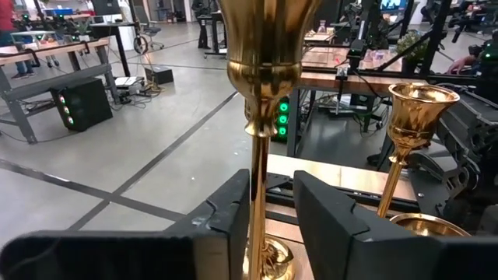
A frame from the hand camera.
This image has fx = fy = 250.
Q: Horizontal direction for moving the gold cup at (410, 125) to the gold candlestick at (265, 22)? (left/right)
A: left
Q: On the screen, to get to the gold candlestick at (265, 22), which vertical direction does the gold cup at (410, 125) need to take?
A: up
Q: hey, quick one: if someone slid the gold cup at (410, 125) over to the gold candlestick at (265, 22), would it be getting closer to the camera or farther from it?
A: closer
